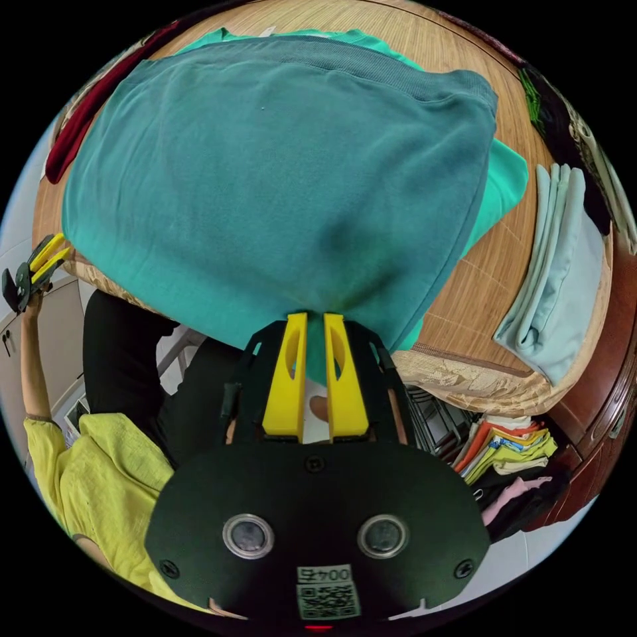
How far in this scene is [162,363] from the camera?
74.1 cm

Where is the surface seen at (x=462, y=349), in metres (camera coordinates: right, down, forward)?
(0.254, 0.048, 0.263)

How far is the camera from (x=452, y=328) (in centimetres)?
24.8

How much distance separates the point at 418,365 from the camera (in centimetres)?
27.6

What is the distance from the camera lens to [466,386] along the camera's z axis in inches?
11.88

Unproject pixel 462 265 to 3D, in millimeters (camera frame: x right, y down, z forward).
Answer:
(211, -81, 212)

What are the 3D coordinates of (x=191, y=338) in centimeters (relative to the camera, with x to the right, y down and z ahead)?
(-72.3, 9.3, 91.0)

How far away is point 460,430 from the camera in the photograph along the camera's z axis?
527 millimetres

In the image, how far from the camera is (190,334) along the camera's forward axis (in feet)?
2.97

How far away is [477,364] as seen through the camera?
0.901ft

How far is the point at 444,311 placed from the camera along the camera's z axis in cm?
23.8

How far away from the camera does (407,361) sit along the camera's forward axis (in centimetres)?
27.2
